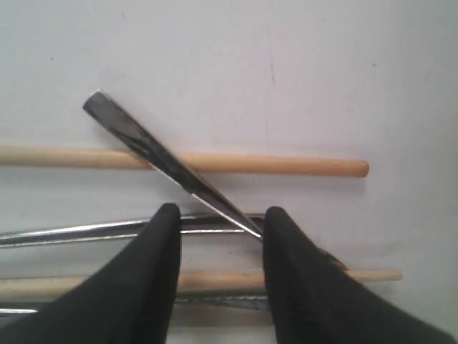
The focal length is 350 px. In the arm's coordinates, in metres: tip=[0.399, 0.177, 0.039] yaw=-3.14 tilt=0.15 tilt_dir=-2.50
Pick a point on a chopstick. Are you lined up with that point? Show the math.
Chopstick: pixel (45, 157)
Going straight down, the gripper lands at: (223, 221)
Offset right in the picture ≈ -0.067 m
Offset up in the picture ≈ 0.027 m
Picture right, in the arm's axes = (cos(yaw), sin(yaw)) = (cos(-3.14), sin(-3.14)) = (-1.000, -0.002)
Picture up, in the arm's axes = (-sin(yaw), cos(yaw)) = (0.002, -1.000)
Move = offset right · picture right + offset up · picture up = -0.067 · (-1.000, -0.002) + 0.027 · (0.002, -1.000) = (0.067, -0.027) m
Goal = tip + move = (0.399, 0.177) + (0.067, -0.027) = (0.466, 0.150) m
Length of the move = √(0.067² + (-0.027)²) = 0.072 m
Lined up (within 0.02 m)? 0.072 ≥ 0.02, so no
